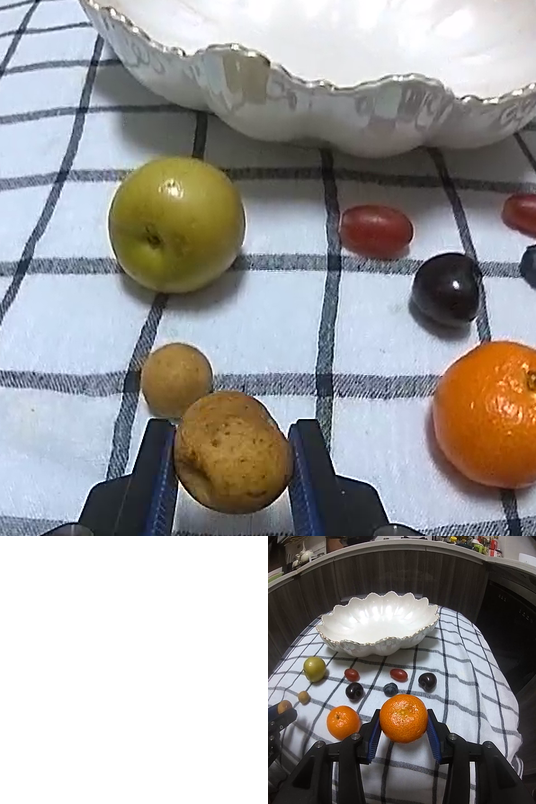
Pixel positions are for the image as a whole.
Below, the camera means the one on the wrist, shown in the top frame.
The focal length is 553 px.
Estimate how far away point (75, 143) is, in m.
0.255
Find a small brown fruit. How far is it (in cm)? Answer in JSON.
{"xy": [232, 450], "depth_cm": 10.2}
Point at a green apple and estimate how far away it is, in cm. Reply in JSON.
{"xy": [177, 226], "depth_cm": 17.5}
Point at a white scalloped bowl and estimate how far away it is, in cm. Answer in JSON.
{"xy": [383, 107], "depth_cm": 18.5}
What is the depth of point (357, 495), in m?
0.088
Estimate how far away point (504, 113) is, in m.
0.193
